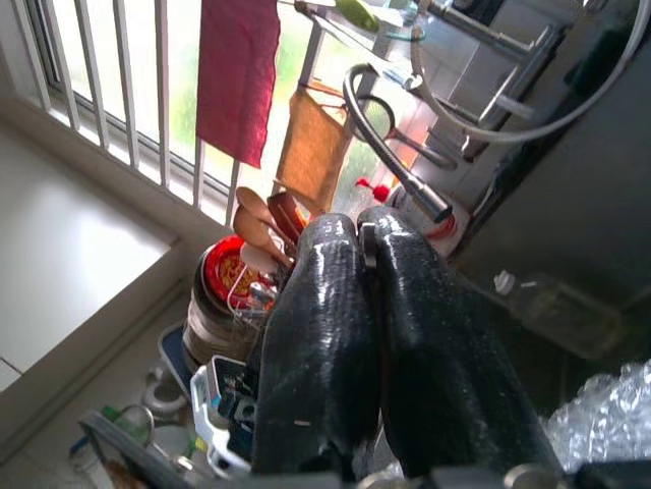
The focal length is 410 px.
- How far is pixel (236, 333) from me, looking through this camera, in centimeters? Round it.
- 86cm
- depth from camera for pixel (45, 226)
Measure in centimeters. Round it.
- 102cm
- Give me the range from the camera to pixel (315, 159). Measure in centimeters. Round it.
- 73cm
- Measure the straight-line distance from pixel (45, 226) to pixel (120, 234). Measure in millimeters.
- 177mm
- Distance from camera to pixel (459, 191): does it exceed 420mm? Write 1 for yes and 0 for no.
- 1
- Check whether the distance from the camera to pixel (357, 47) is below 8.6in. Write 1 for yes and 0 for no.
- 0
